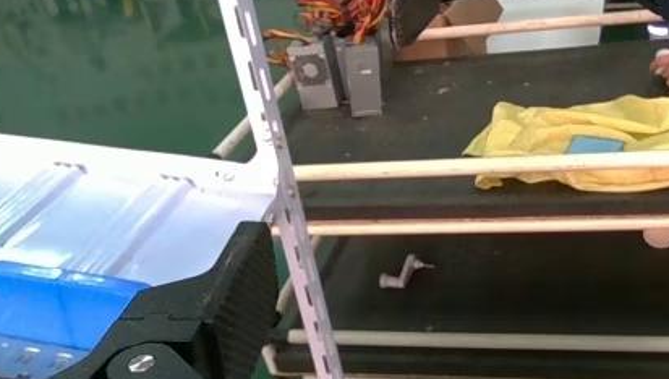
Need depth of point (614,368) from the camera. Use feet. Tell me briefly. -> 4.1 feet from the camera.
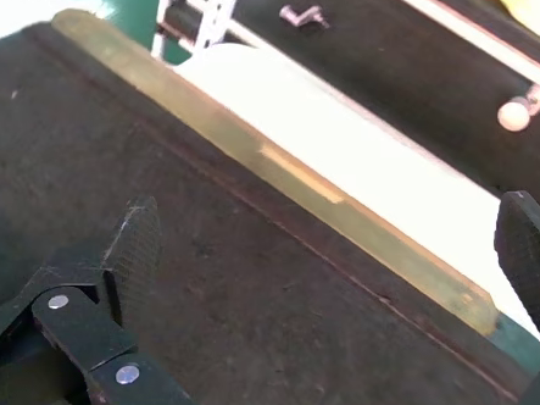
Need depth of point (235,303) from the camera. Use feet. Tell me briefly. -> 1.1 feet from the camera.
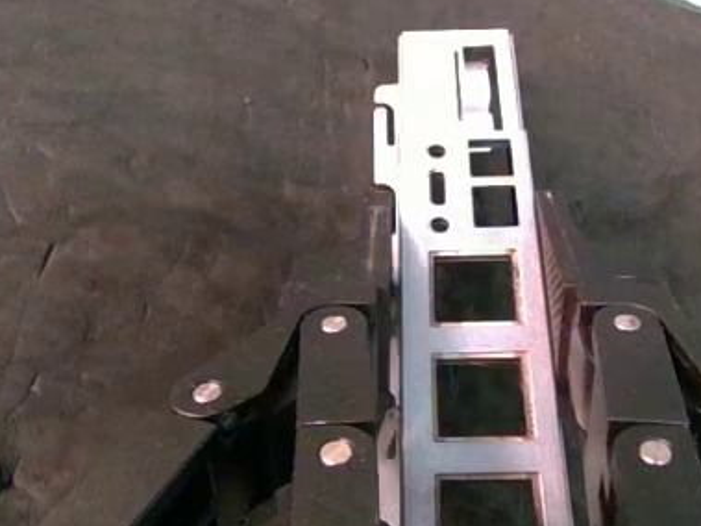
Need depth of point (282,376) from the camera. Use feet. Tell me briefly. -> 0.4 feet from the camera.
